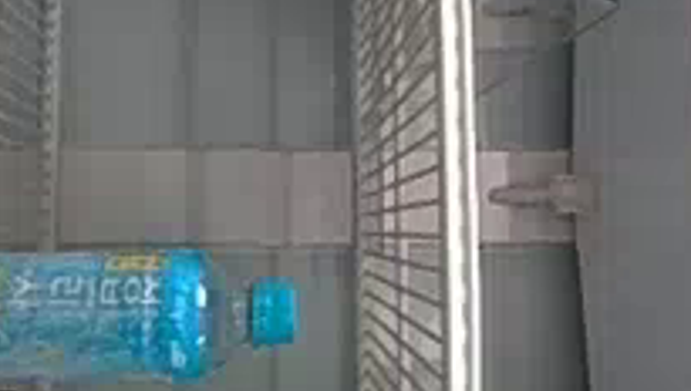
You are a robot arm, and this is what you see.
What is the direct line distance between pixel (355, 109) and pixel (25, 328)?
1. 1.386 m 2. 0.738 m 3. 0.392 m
3. 0.392 m
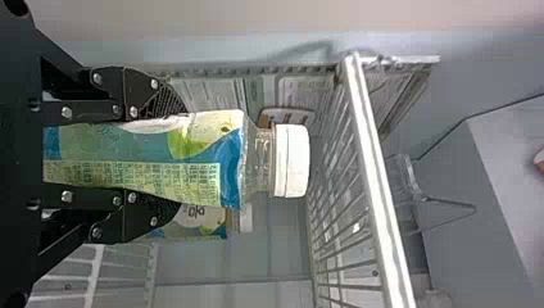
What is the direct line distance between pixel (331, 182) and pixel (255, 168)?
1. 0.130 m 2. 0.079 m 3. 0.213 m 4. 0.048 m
3. 0.213 m
